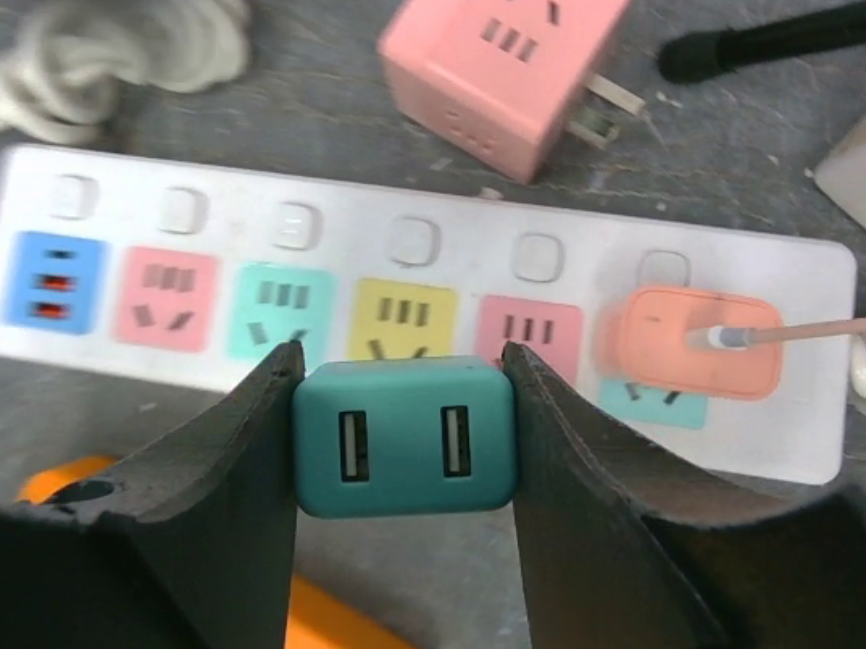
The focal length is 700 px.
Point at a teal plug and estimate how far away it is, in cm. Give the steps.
Location: (405, 425)
Opposite edges: (400, 361), (408, 514)
Size in pixels = √((408 - 400)² + (514 - 361)²) = 153 px
Real size ≈ 2.6 cm
Depth = focal length · real size / size in pixels = 700 · 2.6 / 153 = 11.9 cm
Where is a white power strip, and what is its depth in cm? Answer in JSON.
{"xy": [158, 267], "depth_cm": 24.4}
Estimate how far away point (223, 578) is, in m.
0.08
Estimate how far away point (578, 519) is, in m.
0.08
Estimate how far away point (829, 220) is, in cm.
25.4
